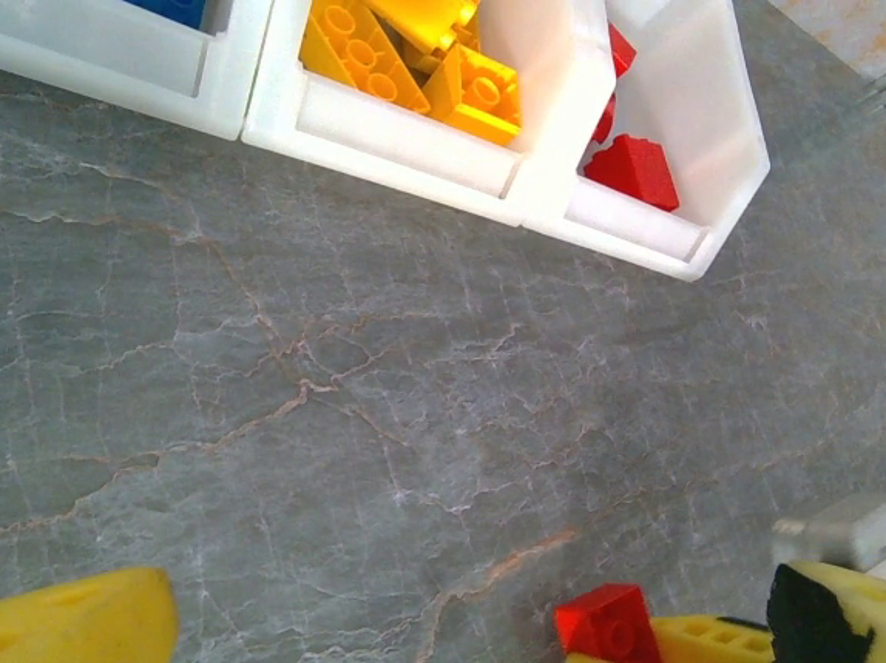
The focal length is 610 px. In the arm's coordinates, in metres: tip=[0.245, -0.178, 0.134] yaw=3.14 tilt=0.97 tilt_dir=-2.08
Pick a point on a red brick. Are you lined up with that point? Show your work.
Red brick: at (605, 623)
Going straight down, the gripper lands at: (245, 597)
Gap right in the image ≈ 0.129 m
Gap up in the image ≈ -0.011 m
Image right, in the arm's axes = (cos(yaw), sin(yaw)) = (cos(3.14), sin(3.14)) = (-1.000, 0.002)
Image up, in the arm's axes = (-sin(yaw), cos(yaw)) = (-0.002, -1.000)
Move = gap right · image right + gap up · image up = 0.129 · (-1.000, 0.002) + (-0.011) · (-0.002, -1.000) = (-0.129, 0.011) m
Goal = tip + move = (0.245, -0.178) + (-0.129, 0.011) = (0.116, -0.167) m
Length of the move = √((-0.129)² + 0.011²) = 0.129 m
Lined up (within 0.02 m)? 0.129 ≥ 0.02, so no
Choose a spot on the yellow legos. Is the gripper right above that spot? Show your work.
Yellow legos: at (414, 62)
Going straight down, the gripper lands at: (245, 597)
Gap right in the image ≈ 0.043 m
Gap up in the image ≈ 0.226 m
Image right, in the arm's axes = (cos(yaw), sin(yaw)) = (cos(3.14), sin(3.14)) = (-1.000, 0.002)
Image up, in the arm's axes = (-sin(yaw), cos(yaw)) = (-0.002, -1.000)
Move = gap right · image right + gap up · image up = 0.043 · (-1.000, 0.002) + 0.226 · (-0.002, -1.000) = (-0.043, -0.226) m
Goal = tip + move = (0.245, -0.178) + (-0.043, -0.226) = (0.202, -0.404) m
Length of the move = √((-0.043)² + (-0.226)²) = 0.230 m
Lined up (within 0.02 m)? 0.230 ≥ 0.02, so no
